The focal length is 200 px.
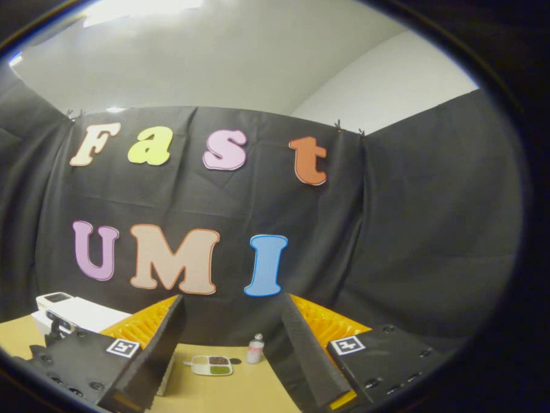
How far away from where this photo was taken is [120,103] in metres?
1.621

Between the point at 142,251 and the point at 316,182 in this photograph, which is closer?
the point at 142,251

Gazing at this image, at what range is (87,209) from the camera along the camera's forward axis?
573 mm

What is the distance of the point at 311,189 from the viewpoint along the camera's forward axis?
925 mm

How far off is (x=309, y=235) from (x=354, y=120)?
3.641 ft

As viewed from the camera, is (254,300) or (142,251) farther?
(254,300)

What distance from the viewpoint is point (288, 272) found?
32.92 inches

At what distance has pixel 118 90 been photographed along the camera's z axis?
1.367 m

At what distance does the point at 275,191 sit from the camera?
2.837ft

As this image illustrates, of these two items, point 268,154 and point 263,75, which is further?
point 263,75

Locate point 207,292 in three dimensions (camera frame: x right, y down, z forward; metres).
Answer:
(-0.266, 0.409, 0.706)

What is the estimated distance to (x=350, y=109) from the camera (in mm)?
1353

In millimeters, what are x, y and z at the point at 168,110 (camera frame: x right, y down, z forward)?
(-522, -590, 796)

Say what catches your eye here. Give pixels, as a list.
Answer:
- microwave oven (83, 314)

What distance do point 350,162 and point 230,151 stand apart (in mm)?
634

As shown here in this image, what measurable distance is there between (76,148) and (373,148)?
5.320 ft

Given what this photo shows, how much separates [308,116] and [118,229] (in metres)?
2.215

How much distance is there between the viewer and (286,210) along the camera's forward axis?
872mm
